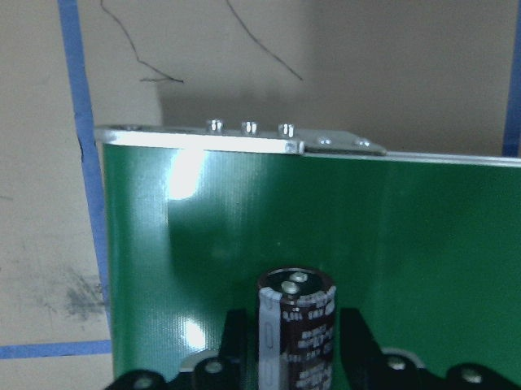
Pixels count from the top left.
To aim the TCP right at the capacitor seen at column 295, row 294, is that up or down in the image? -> up
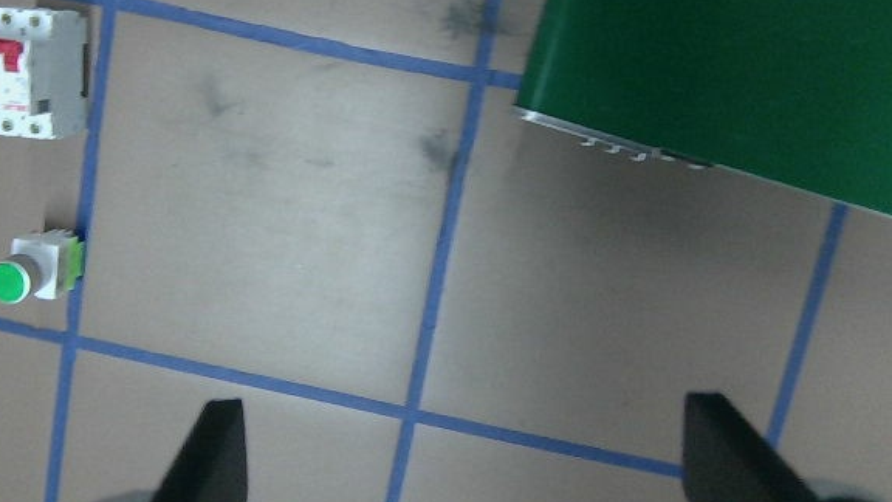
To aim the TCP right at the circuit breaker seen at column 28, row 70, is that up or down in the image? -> up
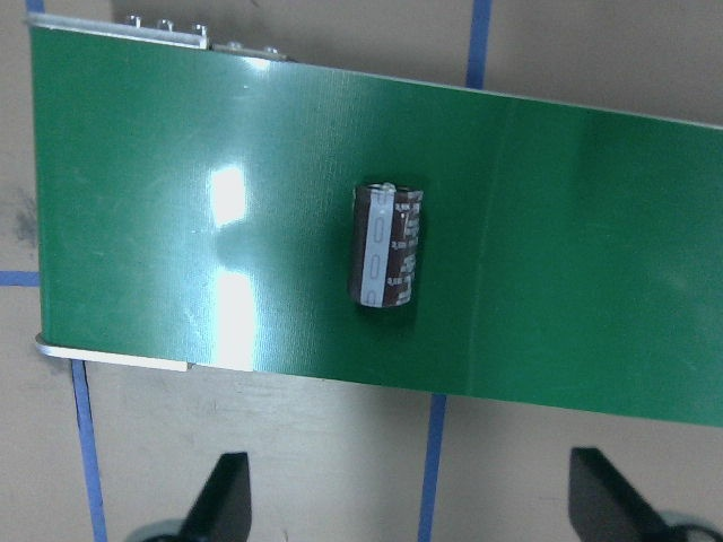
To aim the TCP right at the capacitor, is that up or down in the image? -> up
